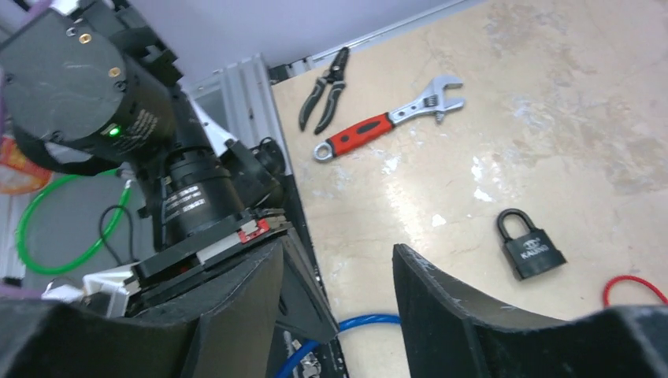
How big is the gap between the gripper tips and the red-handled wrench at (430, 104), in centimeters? Around 43.4cm, I'd say.
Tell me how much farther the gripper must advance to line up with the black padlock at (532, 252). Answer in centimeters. Roughly 14.8cm.
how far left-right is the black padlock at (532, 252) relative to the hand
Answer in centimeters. Roughly 23.4cm right for the black padlock at (532, 252).
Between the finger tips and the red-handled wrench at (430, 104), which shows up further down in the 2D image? The finger tips are further down in the 2D image.
